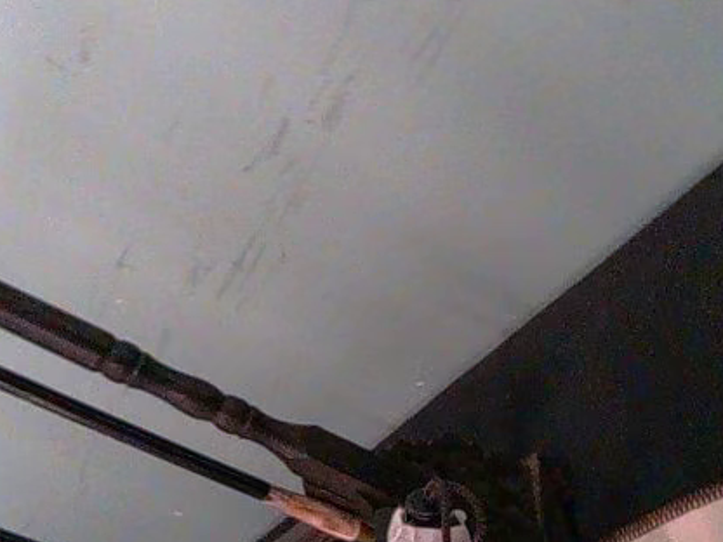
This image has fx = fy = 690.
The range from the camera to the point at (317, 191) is 37 centimeters.
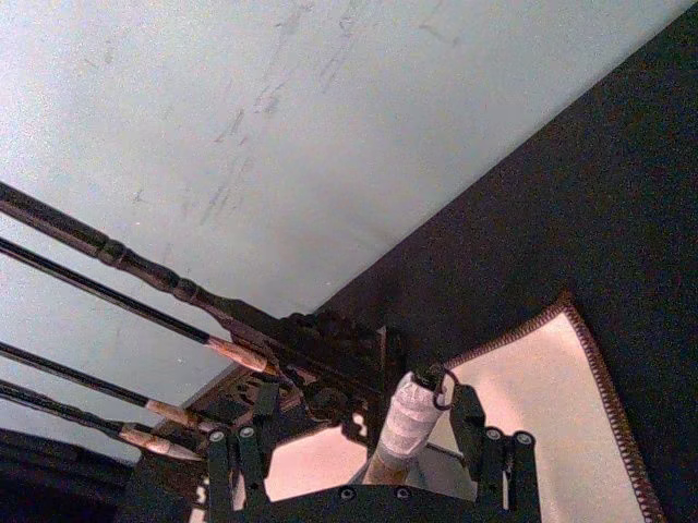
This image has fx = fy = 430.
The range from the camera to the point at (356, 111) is 33 centimeters.
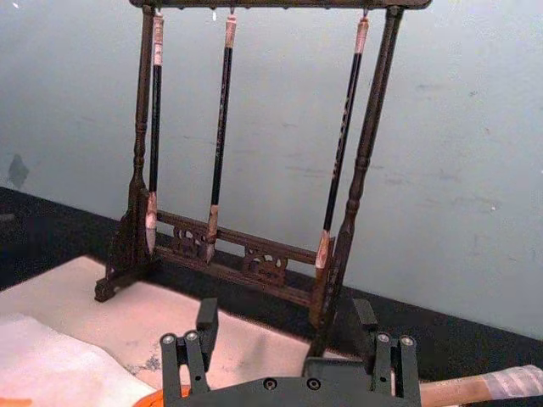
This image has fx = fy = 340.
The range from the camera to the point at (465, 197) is 42 centimeters.
